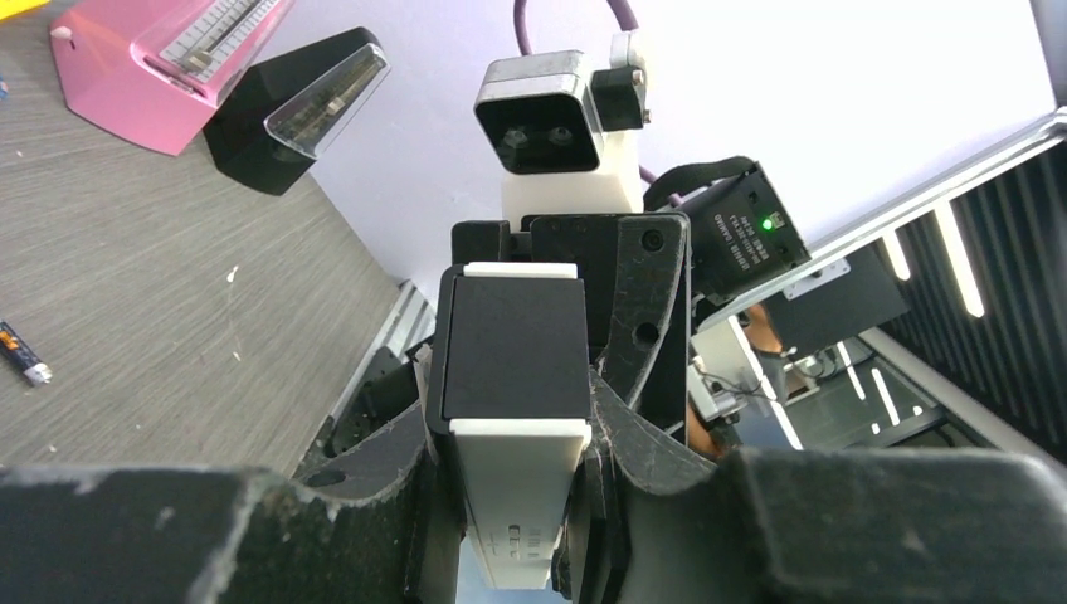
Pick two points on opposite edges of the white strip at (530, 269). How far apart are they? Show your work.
Physical size ≈ 1.9 cm
Edge pixels: (464, 268), (576, 271)
Size in pixels = √((576 - 464)² + (271 - 268)²) = 112 px
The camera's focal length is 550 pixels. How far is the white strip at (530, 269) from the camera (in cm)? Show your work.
Distance = focal length · physical size / size in pixels = 550 · 1.9 / 112 = 9.3 cm
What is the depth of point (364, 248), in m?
0.766
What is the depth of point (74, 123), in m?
0.418
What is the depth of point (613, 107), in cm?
20.1
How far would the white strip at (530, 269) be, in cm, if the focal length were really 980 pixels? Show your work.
Distance = focal length · physical size / size in pixels = 980 · 1.9 / 112 = 16.6 cm
